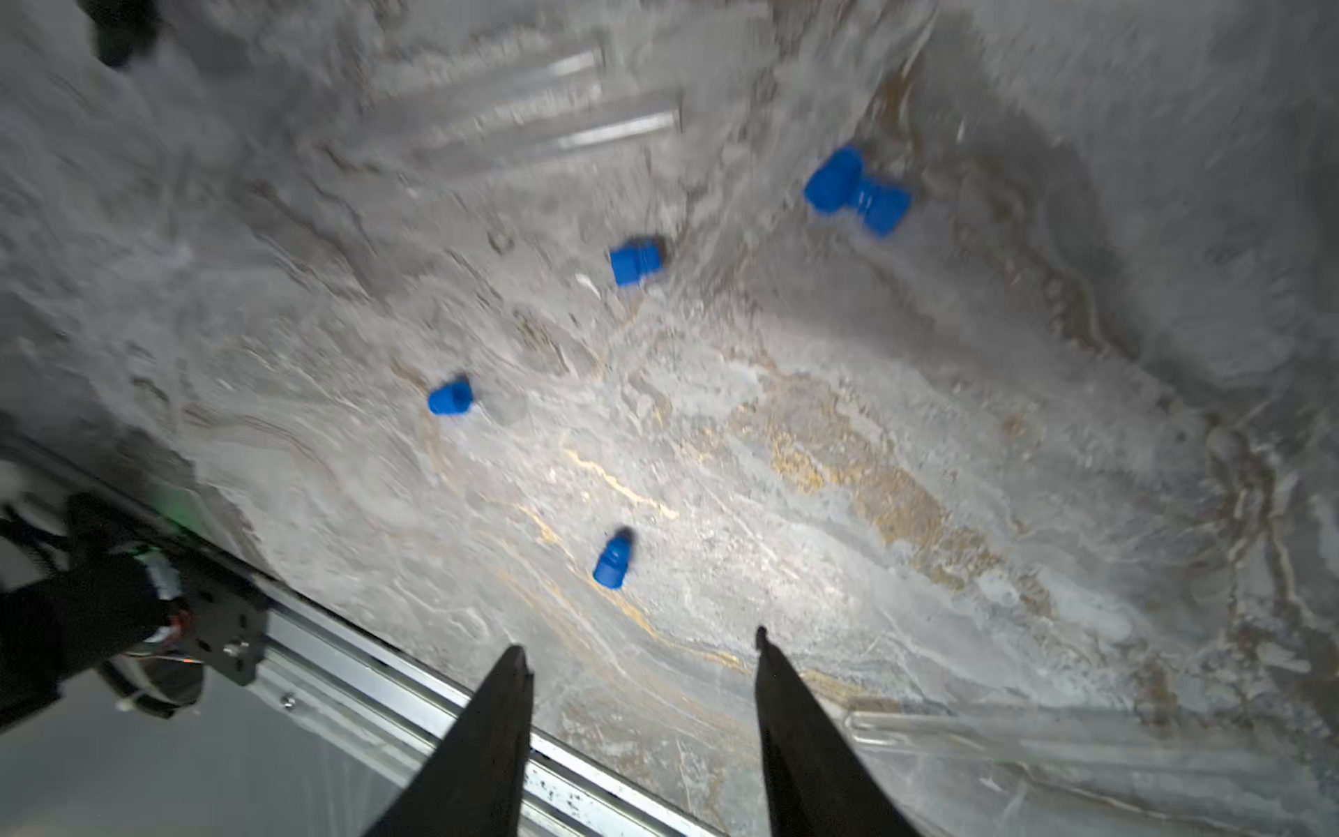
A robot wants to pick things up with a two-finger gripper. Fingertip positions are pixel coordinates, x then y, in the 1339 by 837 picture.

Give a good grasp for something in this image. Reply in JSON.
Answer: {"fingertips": [[633, 223], [648, 306]]}

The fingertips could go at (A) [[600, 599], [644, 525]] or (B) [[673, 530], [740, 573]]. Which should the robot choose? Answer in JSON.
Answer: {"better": "A", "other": "misses"}

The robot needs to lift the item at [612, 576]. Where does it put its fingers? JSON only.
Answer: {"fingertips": [[587, 540], [649, 579]]}

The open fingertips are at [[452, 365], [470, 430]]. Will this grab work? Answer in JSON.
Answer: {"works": true}

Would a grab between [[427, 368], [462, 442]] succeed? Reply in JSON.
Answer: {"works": true}

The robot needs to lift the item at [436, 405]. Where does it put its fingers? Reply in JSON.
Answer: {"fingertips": [[440, 359], [464, 441]]}

